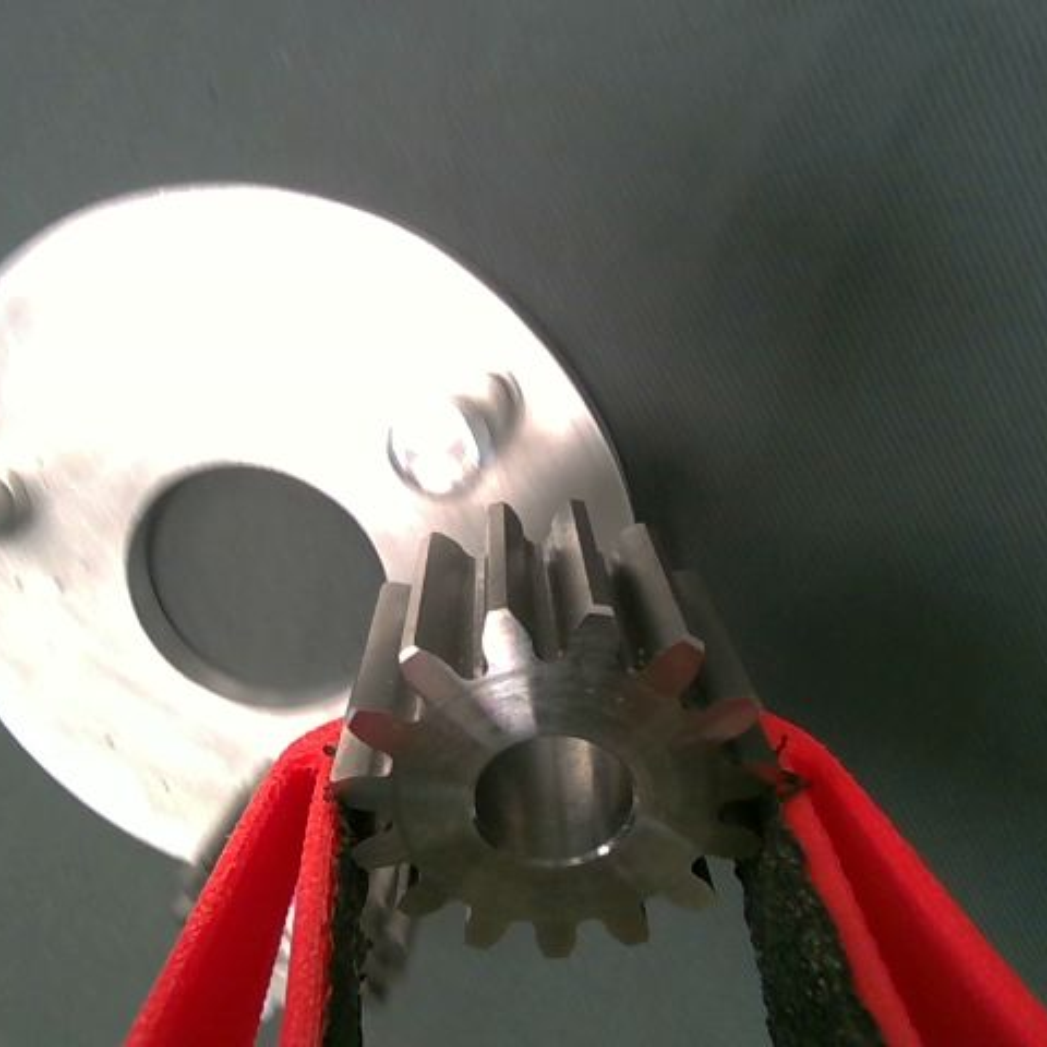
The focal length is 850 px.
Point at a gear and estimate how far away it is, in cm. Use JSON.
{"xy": [557, 703], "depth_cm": 7.4}
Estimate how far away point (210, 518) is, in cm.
16.0
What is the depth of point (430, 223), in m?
0.14
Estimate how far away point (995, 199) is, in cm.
12.4
